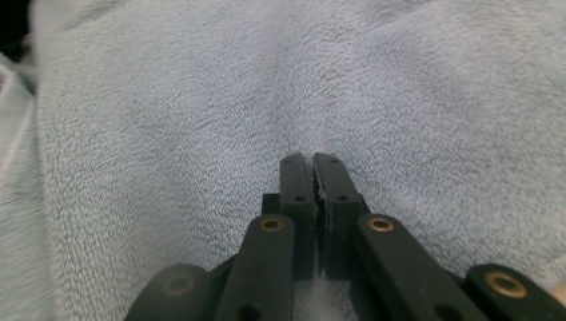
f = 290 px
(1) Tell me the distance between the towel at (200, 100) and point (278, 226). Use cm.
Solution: 11.3
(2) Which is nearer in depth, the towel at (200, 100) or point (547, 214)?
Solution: point (547, 214)
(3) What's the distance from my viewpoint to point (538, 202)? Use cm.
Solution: 9.7
